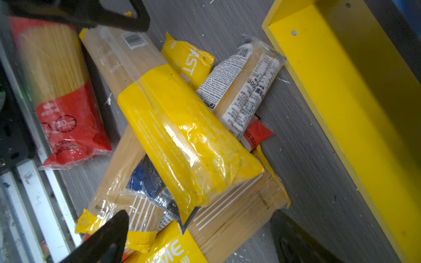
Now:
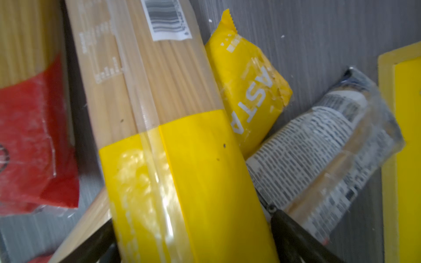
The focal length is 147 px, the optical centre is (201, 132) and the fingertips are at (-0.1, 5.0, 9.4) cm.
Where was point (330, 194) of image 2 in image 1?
[240, 90]
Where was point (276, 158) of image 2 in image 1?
[208, 84]
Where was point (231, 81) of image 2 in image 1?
[176, 60]
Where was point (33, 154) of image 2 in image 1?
[86, 120]
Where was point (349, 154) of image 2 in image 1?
[248, 70]
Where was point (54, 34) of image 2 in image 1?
[85, 69]
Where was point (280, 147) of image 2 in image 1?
[209, 79]
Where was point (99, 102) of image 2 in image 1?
[114, 79]
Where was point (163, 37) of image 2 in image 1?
[135, 47]
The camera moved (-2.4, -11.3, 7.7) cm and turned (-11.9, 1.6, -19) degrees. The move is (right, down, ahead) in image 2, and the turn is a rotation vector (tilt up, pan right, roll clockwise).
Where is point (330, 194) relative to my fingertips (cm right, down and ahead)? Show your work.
Same point in image 1: (240, 90)
Lens distortion: small
Without the rotation = (240, 90) rotated by (11.9, -1.6, 19) degrees = (256, 71)
Disparity in y = 71 - 194 = -123 px
Pixels from centre = 71 - 132 = -61 px
Depth = (focal length * move down - pixels from centre * move ahead) / disparity = (147 * (-11.3) - (-61) * 7.7) / (-123) = (-1661.1 - (-469.7)) / (-123) = -1191.4 / (-123) = 9.7 cm
Right of the camera: about 8.5 cm
Down from the camera: about 3.8 cm
From the fingertips = (right, down, depth) - fingertips = (8.5, 3.8, 9.7) - (-0.1, 5.0, 9.4) = (8.6, -1.2, 0.3) cm
Between the fingers? no
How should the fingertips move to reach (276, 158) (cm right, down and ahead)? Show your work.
Same point in image 1: (208, 84)
Lens distortion: small
Without the rotation = (208, 84) rotated by (11.9, -1.6, 19) degrees = (226, 53)
Disparity in y = 53 - 158 = -105 px
Pixels from centre = 53 - 132 = -79 px
Depth = (focal length * move down - pixels from centre * move ahead) / disparity = (147 * (-11.3) - (-79) * 7.7) / (-105) = (-1661.1 - (-608.3)) / (-105) = -1052.8 / (-105) = 10.0 cm
Right of the camera = (x - centre x) * depth / focal length = (276 - 201) * 10.0 / 147 = 5.1 cm
Down from the camera = (y - centre y) * depth / focal length = (158 - 132) * 10.0 / 147 = 1.8 cm
From the fingertips = (right, down, depth) - fingertips = (5.1, 1.8, 10.0) - (-0.1, 5.0, 9.4) = (5.2, -3.2, 0.6) cm
Between the fingers? no
